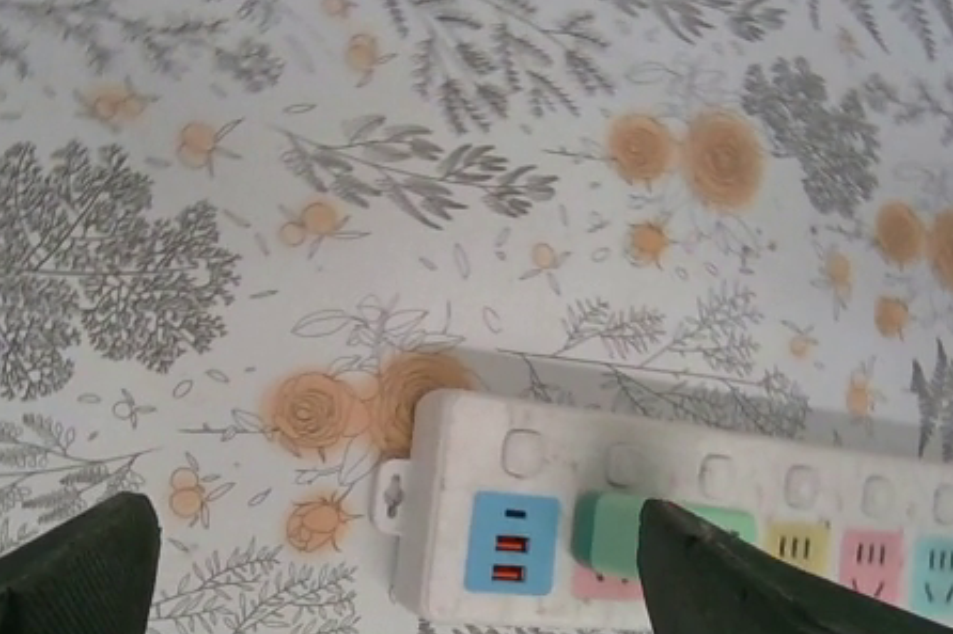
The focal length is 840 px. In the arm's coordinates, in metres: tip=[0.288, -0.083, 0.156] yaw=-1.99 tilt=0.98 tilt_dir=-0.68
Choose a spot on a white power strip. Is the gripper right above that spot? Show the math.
White power strip: pixel (934, 539)
Going straight down, the gripper lands at: (244, 487)
Error right in the image ≈ 0.291 m
Error up in the image ≈ -0.024 m
Image right, in the arm's axes = (cos(yaw), sin(yaw)) = (cos(-1.99), sin(-1.99)) = (-0.407, -0.913)
Image up, in the arm's axes = (-sin(yaw), cos(yaw)) = (0.913, -0.407)
Move = error right × image right + error up × image up = 0.291 × (-0.407, -0.913) + (-0.024) × (0.913, -0.407) = (-0.140, -0.256) m
Goal = tip + move = (0.288, -0.083) + (-0.140, -0.256) = (0.148, -0.339) m
Distance to move = √((-0.140)² + (-0.256)²) = 0.292 m
Lined up (within 0.02 m)? 0.292 ≥ 0.02, so no
